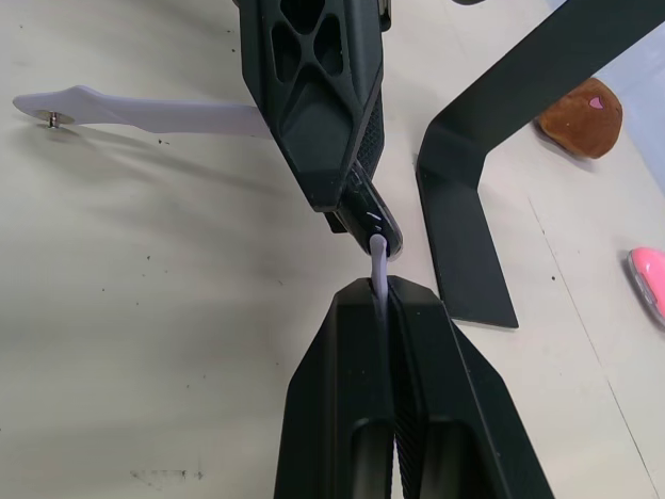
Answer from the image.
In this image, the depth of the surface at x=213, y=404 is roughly 11.7 cm.
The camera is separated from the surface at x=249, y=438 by 11.8 cm.
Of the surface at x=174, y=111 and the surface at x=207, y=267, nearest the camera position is the surface at x=174, y=111.
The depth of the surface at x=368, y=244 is 10.1 cm.
